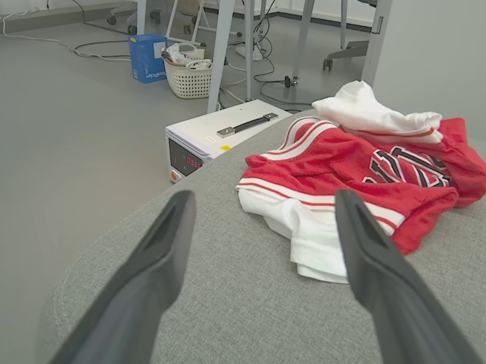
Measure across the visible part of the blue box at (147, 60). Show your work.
True size ~ 21.6 cm
Endpoints: (147, 34), (148, 82)
Apparent size = sqrt((148 - 147)**2 + (82 - 34)**2) = 48 px
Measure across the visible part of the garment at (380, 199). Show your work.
True size ~ 15.4 cm
Endpoints: (315, 117), (418, 246)
Apparent size = sqrt((418 - 315)**2 + (246 - 117)**2) = 165 px
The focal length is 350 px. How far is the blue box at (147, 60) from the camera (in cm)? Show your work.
Depth = focal length * true size / apparent size = 350 * 21.6 / 48 = 157.5 cm
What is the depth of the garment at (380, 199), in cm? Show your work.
Depth = focal length * true size / apparent size = 350 * 15.4 / 165 = 32.7 cm
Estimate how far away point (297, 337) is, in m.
0.230
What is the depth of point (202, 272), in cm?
27.5
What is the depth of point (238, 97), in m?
1.574
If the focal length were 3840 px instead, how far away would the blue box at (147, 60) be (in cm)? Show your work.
Depth = focal length * true size / apparent size = 3840 * 21.6 / 48 = 1728.0 cm
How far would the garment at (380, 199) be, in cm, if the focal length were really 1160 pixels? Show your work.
Depth = focal length * true size / apparent size = 1160 * 15.4 / 165 = 108.3 cm
